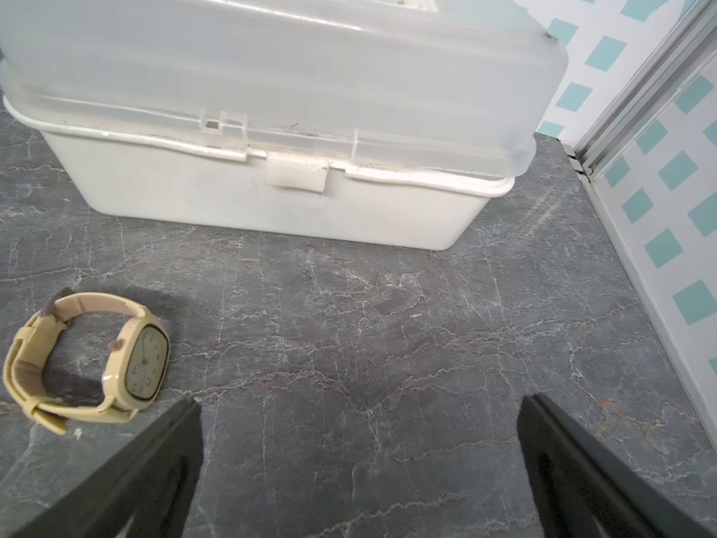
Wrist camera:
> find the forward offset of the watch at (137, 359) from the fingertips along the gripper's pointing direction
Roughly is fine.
4 centimetres
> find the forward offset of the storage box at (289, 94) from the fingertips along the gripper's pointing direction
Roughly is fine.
11 centimetres
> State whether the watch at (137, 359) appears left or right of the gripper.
Left
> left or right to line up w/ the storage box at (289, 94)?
Left
